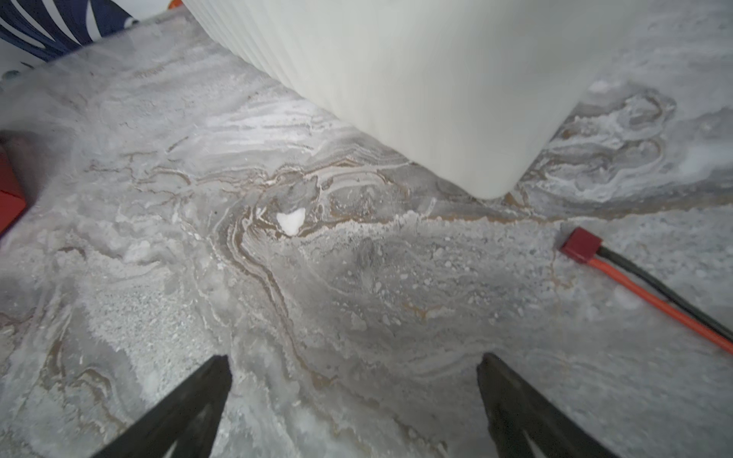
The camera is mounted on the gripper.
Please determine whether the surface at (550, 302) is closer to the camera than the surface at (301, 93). yes
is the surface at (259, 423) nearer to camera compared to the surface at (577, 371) no
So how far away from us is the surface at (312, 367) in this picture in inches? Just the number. 5.4
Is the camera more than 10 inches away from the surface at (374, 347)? no
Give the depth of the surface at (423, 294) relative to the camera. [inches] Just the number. 5.4
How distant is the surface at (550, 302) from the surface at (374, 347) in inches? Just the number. 3.4
